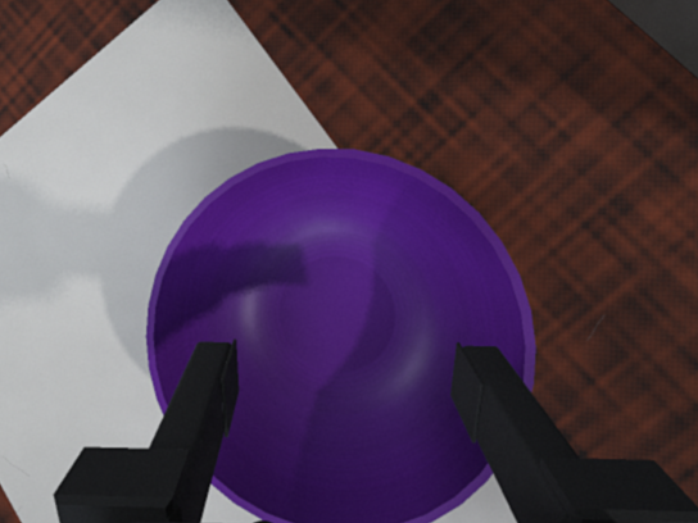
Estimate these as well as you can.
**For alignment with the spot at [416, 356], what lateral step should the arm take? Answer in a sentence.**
The side-to-side move that centers the gripper on the spot at [416, 356] is 3.6 centimetres to the right.

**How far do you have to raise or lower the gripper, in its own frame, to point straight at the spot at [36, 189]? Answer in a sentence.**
In the wrist view, the vertical jog that puts the tool tip in line with the spot at [36, 189] is 2.8 centimetres up.

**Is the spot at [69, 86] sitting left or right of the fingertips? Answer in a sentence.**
With the gripper as reference, the spot at [69, 86] sits to the left.

